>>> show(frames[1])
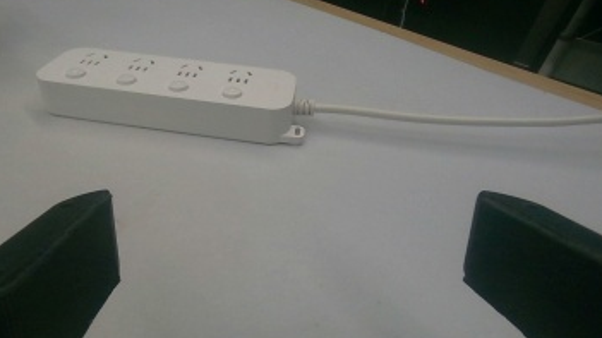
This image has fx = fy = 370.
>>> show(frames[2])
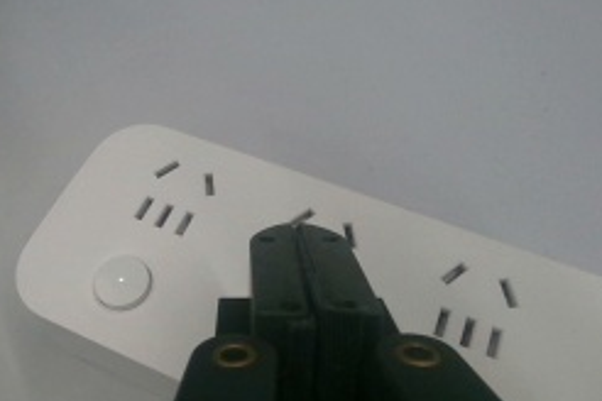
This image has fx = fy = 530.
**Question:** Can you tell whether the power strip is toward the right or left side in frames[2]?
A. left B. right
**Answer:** B. right

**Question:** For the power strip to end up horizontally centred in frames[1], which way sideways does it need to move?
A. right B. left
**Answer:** A. right

